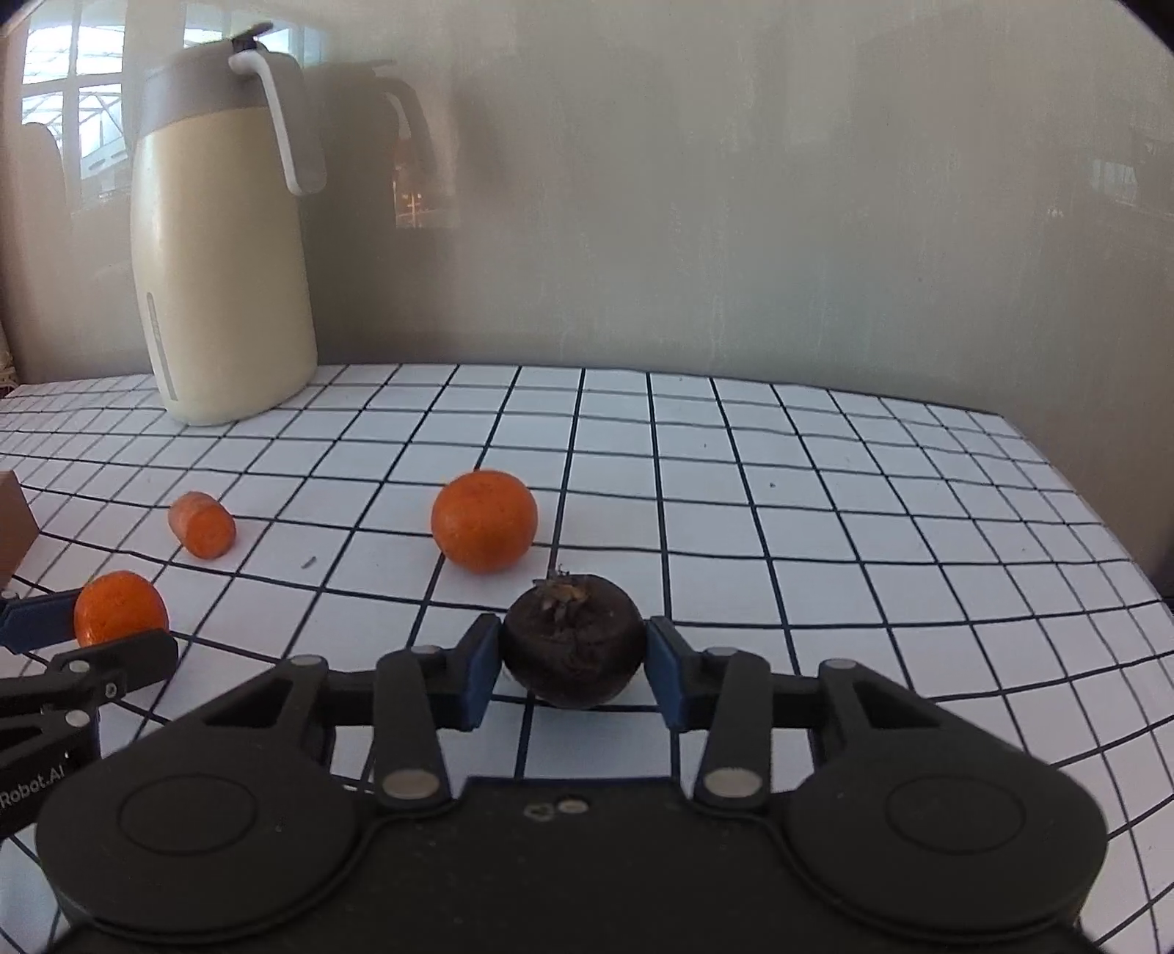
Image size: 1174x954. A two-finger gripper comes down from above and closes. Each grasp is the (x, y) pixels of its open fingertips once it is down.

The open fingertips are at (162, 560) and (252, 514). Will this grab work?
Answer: Yes

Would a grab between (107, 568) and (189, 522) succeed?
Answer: No

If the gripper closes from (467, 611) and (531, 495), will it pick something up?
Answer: Yes

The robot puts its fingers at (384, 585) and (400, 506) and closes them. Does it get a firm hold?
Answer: No

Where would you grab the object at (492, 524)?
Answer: [[387, 540], [591, 557]]

